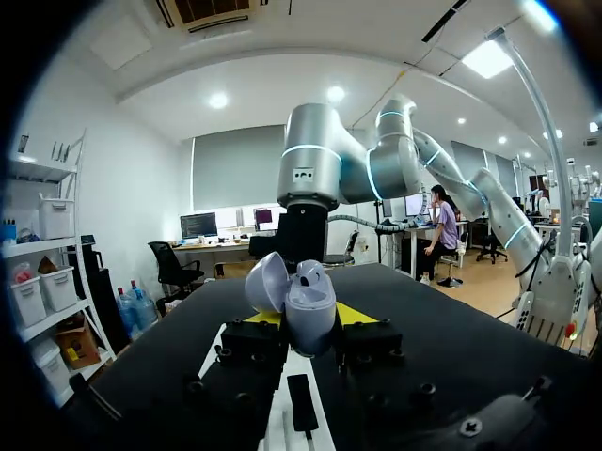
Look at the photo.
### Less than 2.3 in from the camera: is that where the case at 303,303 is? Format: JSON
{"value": false}

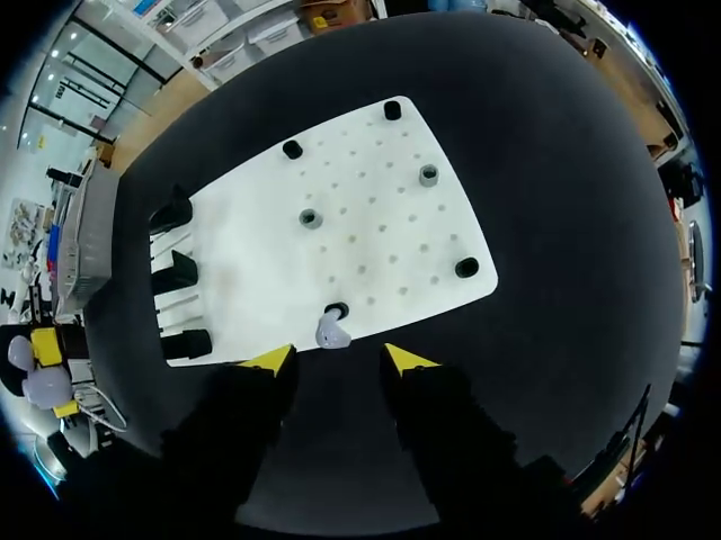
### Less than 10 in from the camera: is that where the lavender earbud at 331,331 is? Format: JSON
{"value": true}

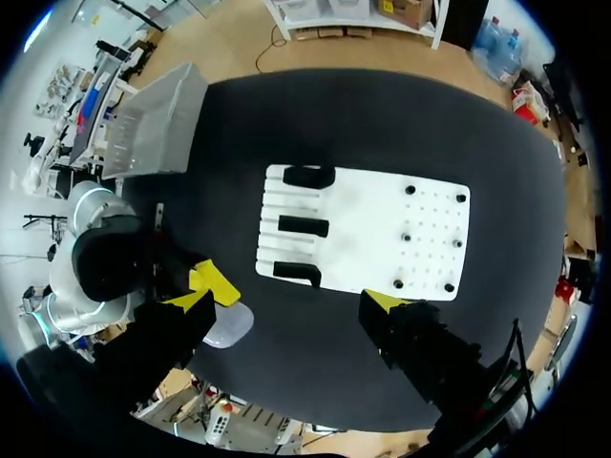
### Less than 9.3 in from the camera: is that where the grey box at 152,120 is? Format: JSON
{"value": false}

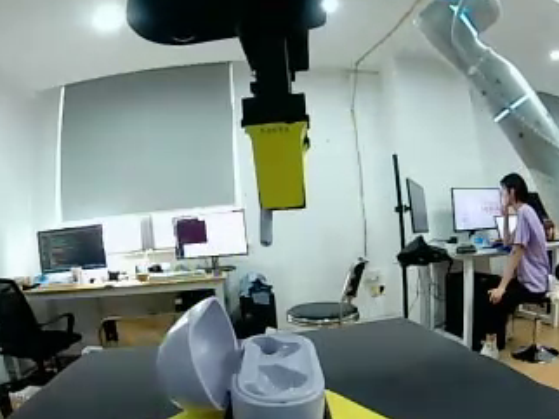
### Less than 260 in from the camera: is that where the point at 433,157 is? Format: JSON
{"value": true}

